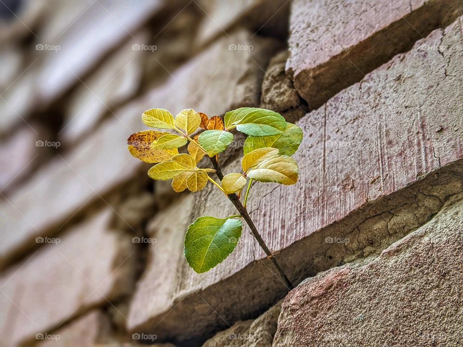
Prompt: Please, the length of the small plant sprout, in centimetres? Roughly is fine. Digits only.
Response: 11

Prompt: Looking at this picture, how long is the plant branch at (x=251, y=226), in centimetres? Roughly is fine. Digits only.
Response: 9

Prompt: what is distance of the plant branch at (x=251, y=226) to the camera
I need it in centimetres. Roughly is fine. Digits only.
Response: 42

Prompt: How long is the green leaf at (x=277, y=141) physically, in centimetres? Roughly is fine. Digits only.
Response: 3

